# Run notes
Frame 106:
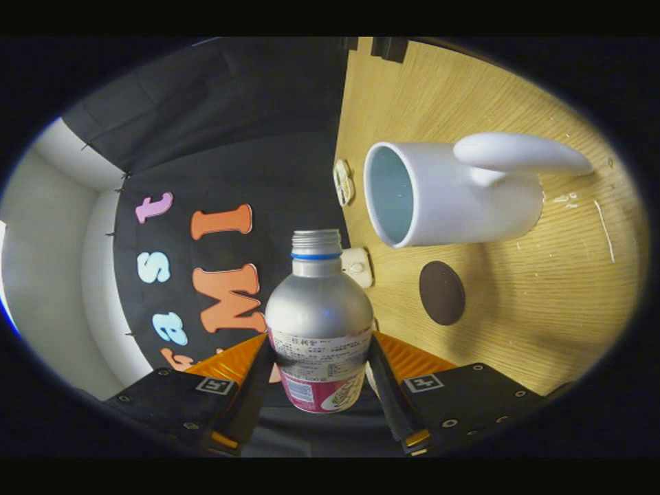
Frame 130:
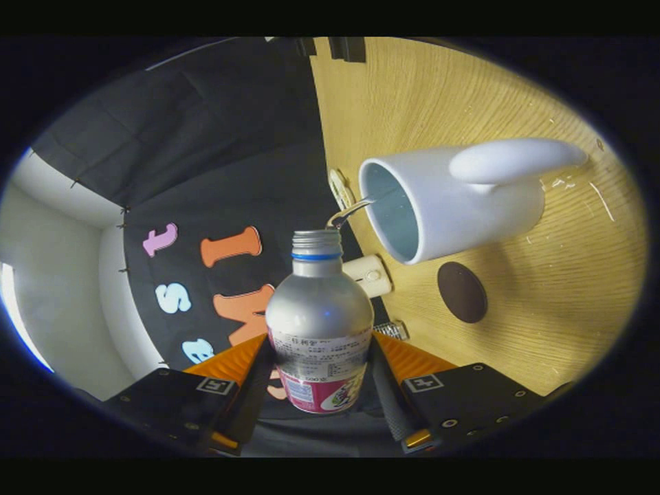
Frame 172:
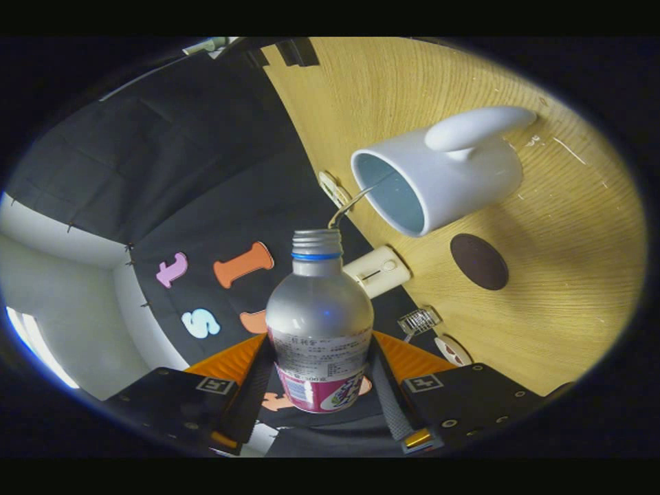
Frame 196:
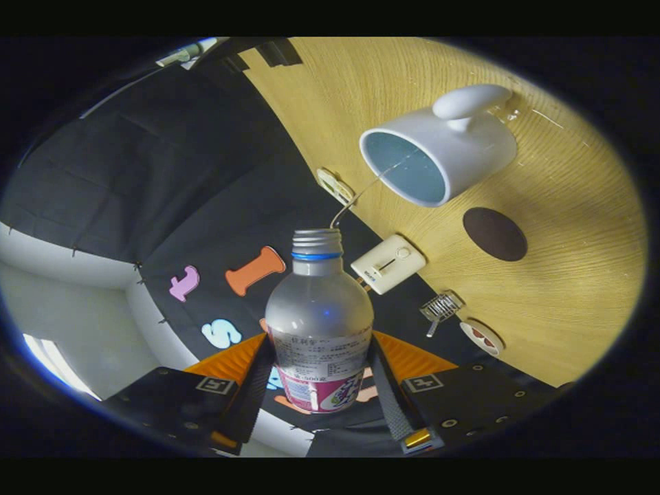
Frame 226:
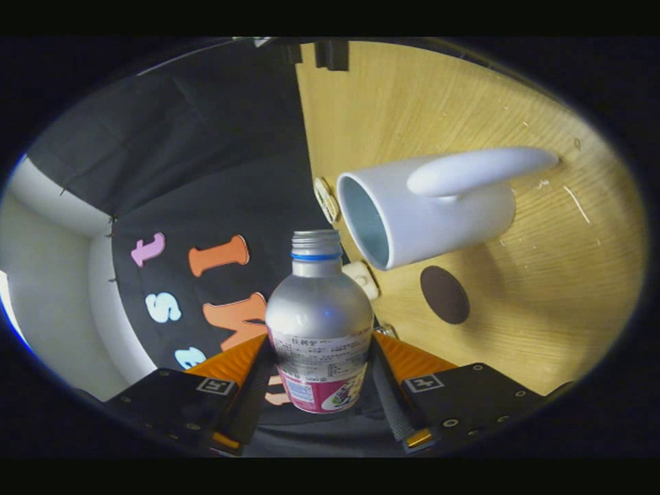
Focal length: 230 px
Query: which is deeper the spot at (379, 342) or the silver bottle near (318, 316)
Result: the spot at (379, 342)
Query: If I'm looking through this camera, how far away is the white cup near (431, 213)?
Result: 79 mm
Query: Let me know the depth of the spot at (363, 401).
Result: 771 mm
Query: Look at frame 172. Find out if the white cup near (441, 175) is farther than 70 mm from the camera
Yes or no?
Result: yes
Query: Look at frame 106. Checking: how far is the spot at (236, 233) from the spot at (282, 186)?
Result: 237 mm
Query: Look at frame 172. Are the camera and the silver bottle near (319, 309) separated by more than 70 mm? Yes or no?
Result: yes
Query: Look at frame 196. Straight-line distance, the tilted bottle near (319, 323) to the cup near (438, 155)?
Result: 104 mm
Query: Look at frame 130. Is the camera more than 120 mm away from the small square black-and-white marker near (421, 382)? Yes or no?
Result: no
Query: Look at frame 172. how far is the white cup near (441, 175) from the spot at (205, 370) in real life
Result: 154 mm
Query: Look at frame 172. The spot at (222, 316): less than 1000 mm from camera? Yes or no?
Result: yes
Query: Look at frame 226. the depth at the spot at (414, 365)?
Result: 90 mm
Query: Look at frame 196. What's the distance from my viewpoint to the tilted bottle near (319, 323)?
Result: 100 mm
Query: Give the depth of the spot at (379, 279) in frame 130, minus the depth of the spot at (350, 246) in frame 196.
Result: -308 mm
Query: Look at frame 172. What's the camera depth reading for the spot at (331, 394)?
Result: 107 mm
